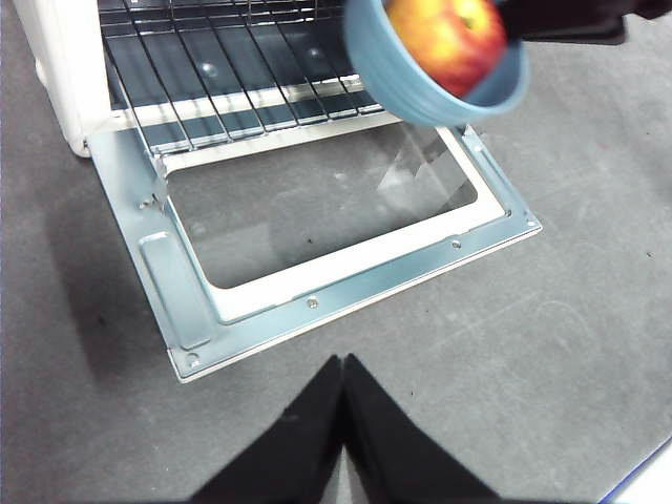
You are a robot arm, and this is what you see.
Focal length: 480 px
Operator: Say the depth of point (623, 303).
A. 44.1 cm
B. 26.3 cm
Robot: A
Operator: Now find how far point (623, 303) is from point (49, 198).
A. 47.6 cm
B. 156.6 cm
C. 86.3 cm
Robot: A
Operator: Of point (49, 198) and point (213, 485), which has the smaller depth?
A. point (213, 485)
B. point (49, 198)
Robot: A
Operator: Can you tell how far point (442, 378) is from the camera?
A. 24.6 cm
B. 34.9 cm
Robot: B
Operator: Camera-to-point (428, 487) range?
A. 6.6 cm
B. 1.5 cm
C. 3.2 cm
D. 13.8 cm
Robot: A
